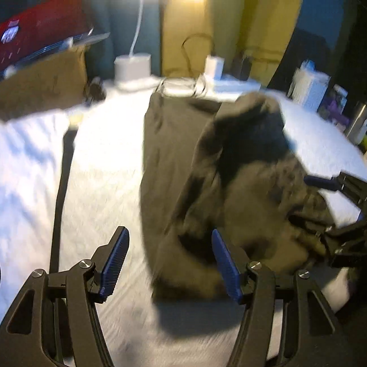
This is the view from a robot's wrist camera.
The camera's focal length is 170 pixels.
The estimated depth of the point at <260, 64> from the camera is 0.397m.
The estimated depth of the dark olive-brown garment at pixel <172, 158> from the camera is 0.216m.
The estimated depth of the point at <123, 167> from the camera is 0.210m.
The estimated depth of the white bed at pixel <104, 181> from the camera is 0.194m.
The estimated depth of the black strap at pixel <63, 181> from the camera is 0.183m.
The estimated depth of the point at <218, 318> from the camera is 0.121m.
